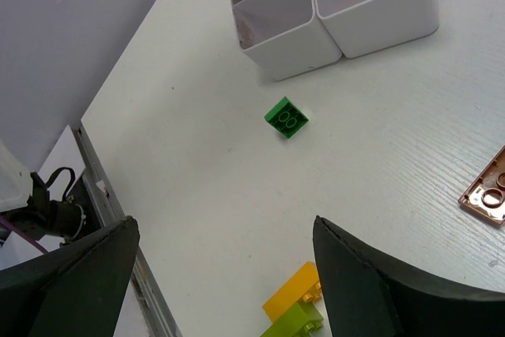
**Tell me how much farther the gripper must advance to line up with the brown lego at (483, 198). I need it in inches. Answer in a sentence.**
Along where the gripper points, the separation between its tips and the brown lego at (483, 198) is 2.7 inches.

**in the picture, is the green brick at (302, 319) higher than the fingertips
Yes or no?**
No.

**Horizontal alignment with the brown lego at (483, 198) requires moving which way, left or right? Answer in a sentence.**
In this image, the brown lego at (483, 198) sits on the gripper's right.

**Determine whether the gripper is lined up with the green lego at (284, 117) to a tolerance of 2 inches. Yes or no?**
no

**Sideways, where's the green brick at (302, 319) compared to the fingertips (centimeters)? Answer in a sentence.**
The lateral offset of the green brick at (302, 319) from the gripper fingertips is 6.1 centimeters right.

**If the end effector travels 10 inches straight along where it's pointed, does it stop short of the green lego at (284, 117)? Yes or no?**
no

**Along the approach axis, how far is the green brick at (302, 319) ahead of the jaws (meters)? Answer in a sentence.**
Projected onto the approach axis, the distance from the fingertips to the green brick at (302, 319) comes to 0.009 meters.

